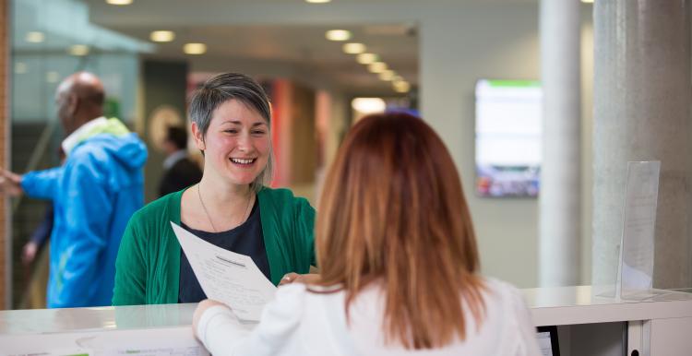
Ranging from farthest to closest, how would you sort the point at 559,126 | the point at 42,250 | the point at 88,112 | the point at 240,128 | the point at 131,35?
the point at 131,35, the point at 42,250, the point at 559,126, the point at 88,112, the point at 240,128

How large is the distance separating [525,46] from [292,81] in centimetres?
588

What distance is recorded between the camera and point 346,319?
135 centimetres

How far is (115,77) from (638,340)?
24.3 ft

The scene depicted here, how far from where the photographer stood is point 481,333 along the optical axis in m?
1.37

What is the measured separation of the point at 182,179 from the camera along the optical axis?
6.73 meters

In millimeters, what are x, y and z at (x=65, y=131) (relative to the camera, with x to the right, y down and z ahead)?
(-1350, -225, 4102)

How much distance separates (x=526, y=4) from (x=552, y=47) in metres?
1.74

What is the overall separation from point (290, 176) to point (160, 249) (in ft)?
35.9

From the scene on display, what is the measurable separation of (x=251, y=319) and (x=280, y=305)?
457 mm

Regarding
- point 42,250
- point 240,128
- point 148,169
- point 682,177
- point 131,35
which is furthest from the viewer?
point 148,169

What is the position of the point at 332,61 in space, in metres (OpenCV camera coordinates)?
(-0.19, -1.64, 11.97)

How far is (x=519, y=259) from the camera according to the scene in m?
7.48

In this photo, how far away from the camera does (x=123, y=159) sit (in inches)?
152

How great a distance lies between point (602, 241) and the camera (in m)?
3.26

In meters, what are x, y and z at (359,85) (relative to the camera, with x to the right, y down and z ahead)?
(0.26, -1.83, 16.81)

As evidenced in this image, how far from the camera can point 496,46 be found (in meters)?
7.52

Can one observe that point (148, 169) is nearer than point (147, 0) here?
No

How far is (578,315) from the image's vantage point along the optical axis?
2027 mm

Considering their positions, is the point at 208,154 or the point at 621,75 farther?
the point at 621,75

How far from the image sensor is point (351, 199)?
4.47 ft

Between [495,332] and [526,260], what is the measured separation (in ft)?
20.5

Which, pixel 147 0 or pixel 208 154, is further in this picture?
pixel 147 0
